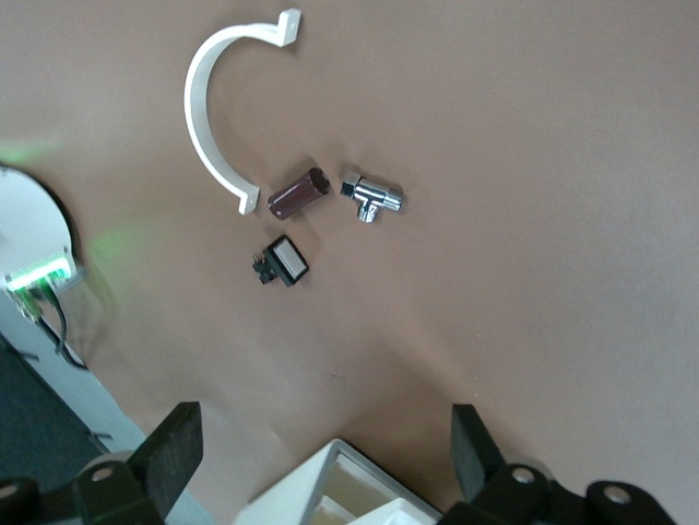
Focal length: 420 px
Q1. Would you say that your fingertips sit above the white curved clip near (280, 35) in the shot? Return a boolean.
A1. False.

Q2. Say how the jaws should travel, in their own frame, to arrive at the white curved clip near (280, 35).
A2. 0.051 m left, then 0.239 m up, then 0.211 m forward.

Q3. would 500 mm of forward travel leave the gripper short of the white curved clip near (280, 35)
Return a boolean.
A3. False

